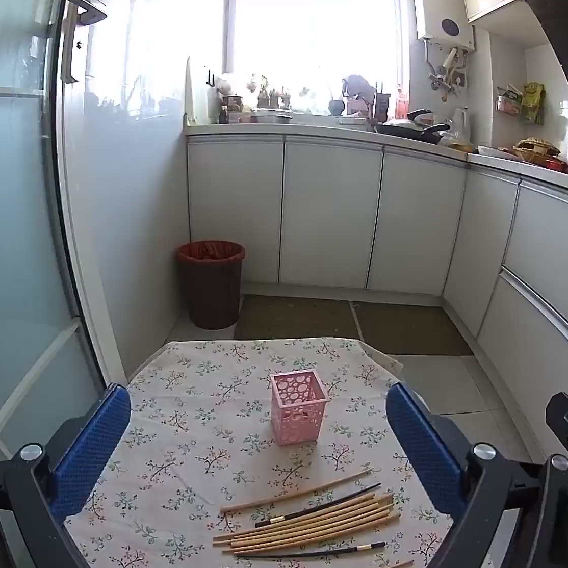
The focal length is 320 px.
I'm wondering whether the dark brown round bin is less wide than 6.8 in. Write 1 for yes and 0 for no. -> 0
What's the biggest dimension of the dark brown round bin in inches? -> 14.4 in.
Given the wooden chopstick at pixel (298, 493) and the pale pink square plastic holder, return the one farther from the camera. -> The pale pink square plastic holder.
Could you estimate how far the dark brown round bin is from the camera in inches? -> 43.3 in.
